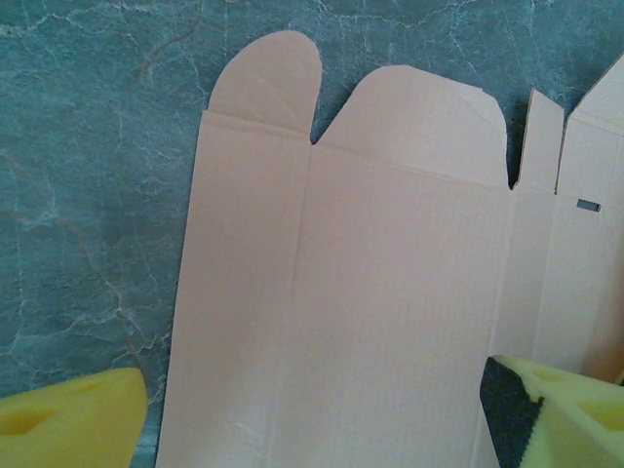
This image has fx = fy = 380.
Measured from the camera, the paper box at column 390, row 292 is 16.4 cm away.
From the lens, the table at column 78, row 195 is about 11.9 cm away.
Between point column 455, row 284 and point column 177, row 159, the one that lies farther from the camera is point column 455, row 284.
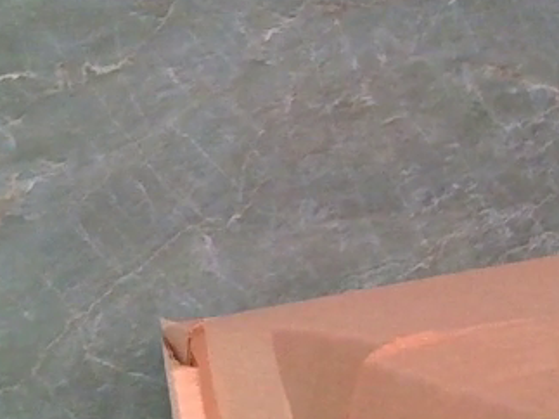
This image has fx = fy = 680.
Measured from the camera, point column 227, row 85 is 25.4 cm away.
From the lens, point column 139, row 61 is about 24.8 cm away.
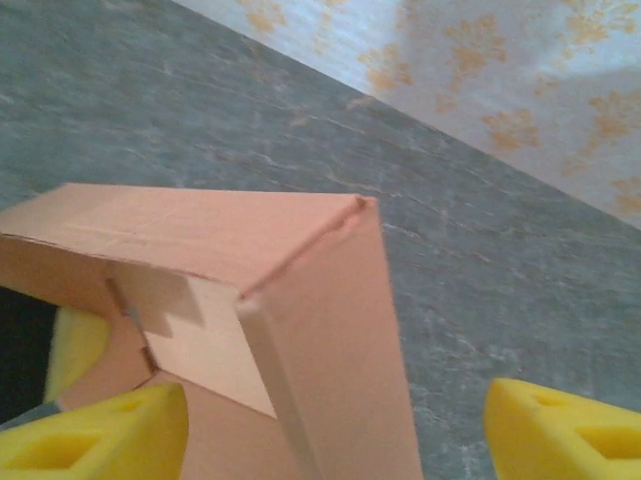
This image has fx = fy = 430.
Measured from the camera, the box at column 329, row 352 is 8.6 cm away.
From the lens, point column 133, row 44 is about 43.6 cm away.
